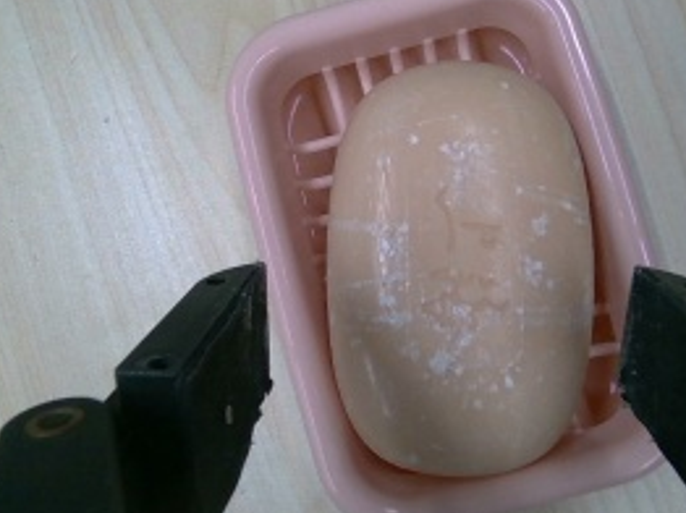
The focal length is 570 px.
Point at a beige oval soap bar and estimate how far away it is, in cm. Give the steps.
Position in the image: (462, 260)
Endpoints: (460, 64), (460, 475)
Size in the image = 475 - 64 = 411 px
Real size ≈ 8.9 cm
Depth = focal length × real size / size in the image = 570 × 8.9 / 411 = 12.3 cm
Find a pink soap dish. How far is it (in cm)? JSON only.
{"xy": [488, 14], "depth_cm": 13.6}
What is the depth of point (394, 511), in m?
0.125
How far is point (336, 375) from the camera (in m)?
0.127
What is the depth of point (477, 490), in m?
0.125
